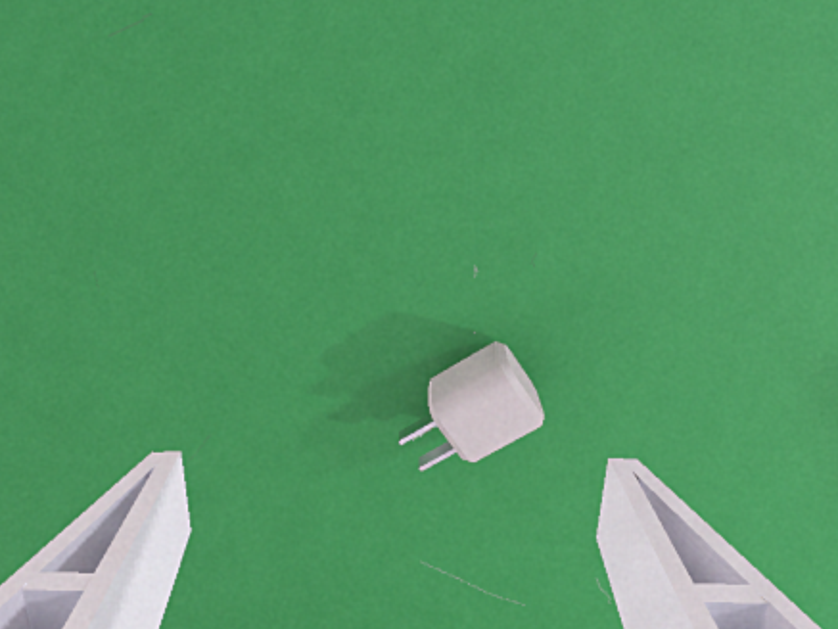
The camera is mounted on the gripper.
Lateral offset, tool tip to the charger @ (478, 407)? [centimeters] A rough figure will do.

Right by 3 centimeters.

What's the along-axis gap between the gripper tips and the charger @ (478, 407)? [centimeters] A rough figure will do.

11 centimeters.

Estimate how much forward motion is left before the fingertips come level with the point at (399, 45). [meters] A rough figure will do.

0.15 meters.

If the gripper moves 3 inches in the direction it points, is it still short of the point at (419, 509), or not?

Yes.

